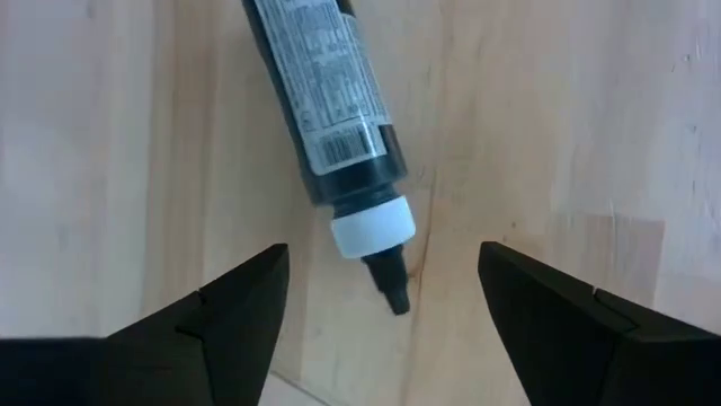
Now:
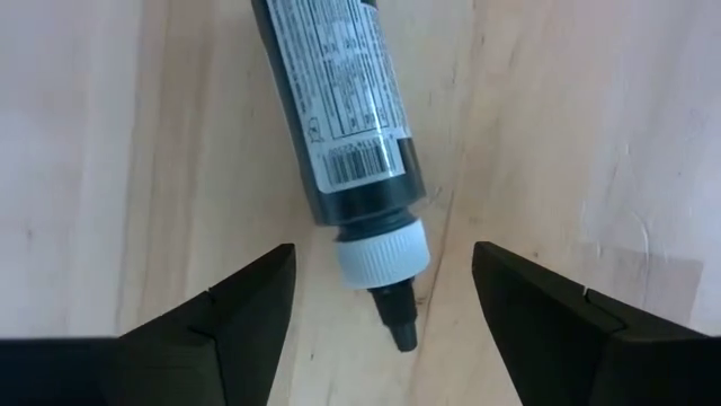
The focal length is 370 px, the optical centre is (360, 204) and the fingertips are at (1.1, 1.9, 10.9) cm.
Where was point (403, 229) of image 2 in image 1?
[389, 202]
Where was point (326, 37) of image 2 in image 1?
[312, 44]
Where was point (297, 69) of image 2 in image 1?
[290, 72]
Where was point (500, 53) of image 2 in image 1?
[468, 48]
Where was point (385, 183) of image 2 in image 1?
[370, 162]
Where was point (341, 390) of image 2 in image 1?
[346, 363]
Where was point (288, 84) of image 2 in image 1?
[283, 85]
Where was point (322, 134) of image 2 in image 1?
[314, 125]
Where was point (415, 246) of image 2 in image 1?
[400, 216]
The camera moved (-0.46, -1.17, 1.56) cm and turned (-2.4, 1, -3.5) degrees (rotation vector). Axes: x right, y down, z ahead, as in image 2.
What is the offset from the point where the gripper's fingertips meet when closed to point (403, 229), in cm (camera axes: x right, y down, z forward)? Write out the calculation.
In image 1: (389, 202)
Lens distortion: small
With the camera's turn undone = (389, 202) rotated by (2.4, -1, 3.5) degrees = (383, 188)
Shift in y = 188 - 229 = -41 px
Pixels from centre = 188 - 204 = -16 px
Depth = (focal length × move down - pixels from centre × move ahead) / shift = (370 × (-1.17) - (-16) × 1.56) / (-41) = (-432.9 - (-24.96)) / (-41) = -407.94 / (-41) = 9.9 cm
Right of the camera = (x - centre x) × depth / focal length = (403 - 360) × 9.9 / 370 = 1.2 cm
Down from the camera = (y - centre y) × depth / focal length = (229 - 204) × 9.9 / 370 = 0.7 cm
From the fingertips = (right, down, depth) - fingertips = (1.2, 0.7, 9.9) - (1.1, 1.9, 10.9) = (0.1, -1.2, -1.0) cm
Between the fingers? maybe
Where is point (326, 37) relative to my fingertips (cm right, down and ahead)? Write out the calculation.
In image 1: (312, 44)
Lens distortion: small
With the camera's turn undone = (312, 44) rotated by (2.4, -1, 3.5) degrees = (315, 22)
Shift in y = 22 - 37 = -15 px
Pixels from centre = 22 - 204 = -182 px
Depth = (focal length × move down - pixels from centre × move ahead) / shift = (370 × (-1.17) - (-182) × 1.56) / (-15) = (-432.9 - (-283.92)) / (-15) = -148.98 / (-15) = 9.9 cm
Right of the camera = (x - centre x) × depth / focal length = (326 - 360) × 9.9 / 370 = -0.9 cm
Down from the camera = (y - centre y) × depth / focal length = (37 - 204) × 9.9 / 370 = -4.5 cm
From the fingertips = (right, down, depth) - fingertips = (-0.9, -4.5, 9.9) - (1.1, 1.9, 10.9) = (-2.0, -6.4, -1.0) cm
Between the fingers? no
